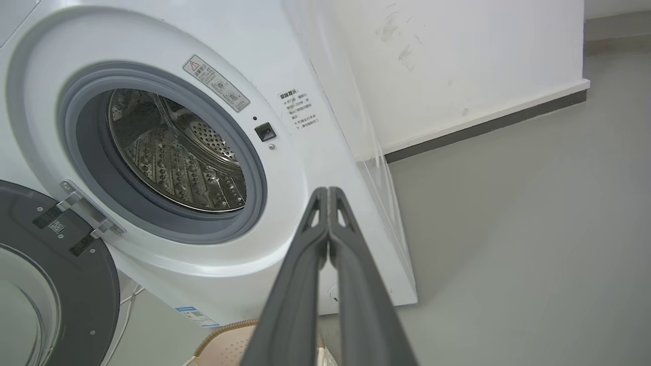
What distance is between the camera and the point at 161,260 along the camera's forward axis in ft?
1.777

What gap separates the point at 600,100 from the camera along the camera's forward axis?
76.0 centimetres

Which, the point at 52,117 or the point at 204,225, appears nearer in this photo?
the point at 52,117

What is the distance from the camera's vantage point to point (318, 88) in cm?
28.2

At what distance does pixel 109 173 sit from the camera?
0.468 m

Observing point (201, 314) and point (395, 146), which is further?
point (395, 146)

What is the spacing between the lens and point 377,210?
1.265ft

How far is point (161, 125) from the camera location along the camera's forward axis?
71.0 centimetres

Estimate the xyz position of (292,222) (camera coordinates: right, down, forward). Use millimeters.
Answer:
(-55, 76, 440)

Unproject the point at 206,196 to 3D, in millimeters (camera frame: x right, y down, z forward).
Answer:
(-351, 52, 749)

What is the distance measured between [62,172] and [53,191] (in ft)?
0.161

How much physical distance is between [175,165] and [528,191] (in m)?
0.976

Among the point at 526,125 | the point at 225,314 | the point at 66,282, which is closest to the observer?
the point at 66,282

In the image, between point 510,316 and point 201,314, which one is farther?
point 201,314

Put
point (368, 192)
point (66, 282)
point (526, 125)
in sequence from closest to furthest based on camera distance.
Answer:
point (368, 192) → point (66, 282) → point (526, 125)

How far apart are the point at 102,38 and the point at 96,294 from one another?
451mm

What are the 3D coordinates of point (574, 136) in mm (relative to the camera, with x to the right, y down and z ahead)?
(734, -124, 703)

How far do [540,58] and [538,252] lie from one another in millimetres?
603

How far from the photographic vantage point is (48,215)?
0.412 m

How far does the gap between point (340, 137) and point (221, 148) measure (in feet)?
1.962

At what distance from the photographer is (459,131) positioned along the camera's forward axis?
0.898 m

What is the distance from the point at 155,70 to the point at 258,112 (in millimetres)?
135

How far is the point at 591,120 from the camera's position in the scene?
71.7 cm
